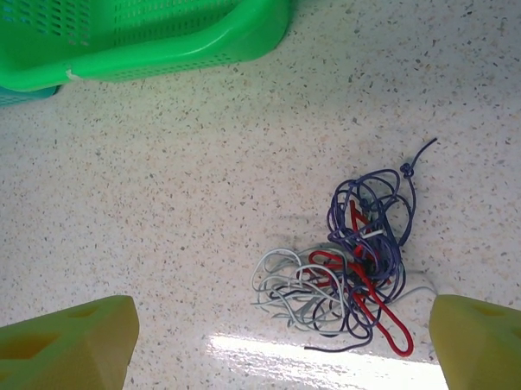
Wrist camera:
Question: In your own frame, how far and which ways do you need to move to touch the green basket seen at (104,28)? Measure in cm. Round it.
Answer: Left: 17 cm, then up: 7 cm, then forward: 30 cm.

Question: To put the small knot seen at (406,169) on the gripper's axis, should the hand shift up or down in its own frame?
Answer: Down.

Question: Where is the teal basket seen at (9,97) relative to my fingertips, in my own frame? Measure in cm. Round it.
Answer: Left: 26 cm, then up: 1 cm, then forward: 26 cm.

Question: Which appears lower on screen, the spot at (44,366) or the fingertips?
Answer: The spot at (44,366).

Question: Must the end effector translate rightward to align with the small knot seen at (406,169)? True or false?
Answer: True.

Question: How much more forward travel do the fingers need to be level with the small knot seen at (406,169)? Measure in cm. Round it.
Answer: 15 cm.

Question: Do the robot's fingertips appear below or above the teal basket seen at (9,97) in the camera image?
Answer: Below.

